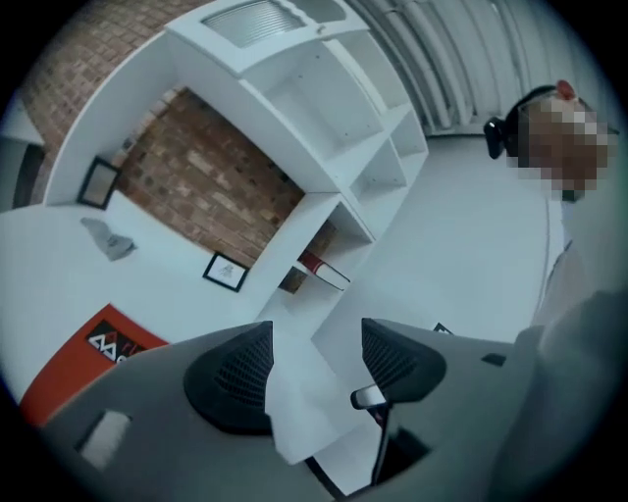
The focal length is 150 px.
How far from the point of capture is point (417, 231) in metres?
0.815

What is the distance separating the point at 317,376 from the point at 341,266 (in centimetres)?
42.6

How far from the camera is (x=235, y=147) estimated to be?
472mm

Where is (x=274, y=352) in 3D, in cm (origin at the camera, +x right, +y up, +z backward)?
(-12.5, -30.7, -37.8)

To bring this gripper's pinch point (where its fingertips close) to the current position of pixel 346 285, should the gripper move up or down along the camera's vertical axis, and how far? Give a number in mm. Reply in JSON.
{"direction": "down", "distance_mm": 76}

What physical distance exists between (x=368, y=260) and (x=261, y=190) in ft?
2.478

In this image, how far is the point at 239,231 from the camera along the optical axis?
0.592 meters

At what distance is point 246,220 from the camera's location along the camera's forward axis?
0.592m

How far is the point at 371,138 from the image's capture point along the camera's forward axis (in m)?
0.469

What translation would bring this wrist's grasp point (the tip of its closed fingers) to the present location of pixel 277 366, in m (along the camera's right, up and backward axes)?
(-0.114, -0.264, -0.223)

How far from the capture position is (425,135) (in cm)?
110.2

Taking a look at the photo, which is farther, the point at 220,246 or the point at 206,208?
the point at 220,246

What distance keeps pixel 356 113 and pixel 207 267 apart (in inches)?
31.41

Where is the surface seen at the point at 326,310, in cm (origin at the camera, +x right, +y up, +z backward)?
(3.9, -24.9, -57.4)

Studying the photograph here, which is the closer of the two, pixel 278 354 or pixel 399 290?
pixel 278 354

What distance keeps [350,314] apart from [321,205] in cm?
67.4

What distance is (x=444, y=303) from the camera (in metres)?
0.550

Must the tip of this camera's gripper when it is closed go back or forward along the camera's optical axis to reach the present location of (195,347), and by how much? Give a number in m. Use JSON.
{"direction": "back", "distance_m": 0.066}

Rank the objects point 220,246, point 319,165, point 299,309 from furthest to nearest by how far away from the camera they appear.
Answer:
point 299,309 → point 220,246 → point 319,165

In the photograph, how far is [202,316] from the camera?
0.316 meters

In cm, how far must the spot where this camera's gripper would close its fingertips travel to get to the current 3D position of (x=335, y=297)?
49.2

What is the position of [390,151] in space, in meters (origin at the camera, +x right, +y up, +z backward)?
(0.300, 0.399, -0.508)

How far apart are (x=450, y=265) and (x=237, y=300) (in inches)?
39.09

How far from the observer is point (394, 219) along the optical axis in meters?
0.969

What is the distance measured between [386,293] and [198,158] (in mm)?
1074

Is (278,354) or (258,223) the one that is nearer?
(278,354)

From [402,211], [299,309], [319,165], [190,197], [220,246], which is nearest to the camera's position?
[319,165]
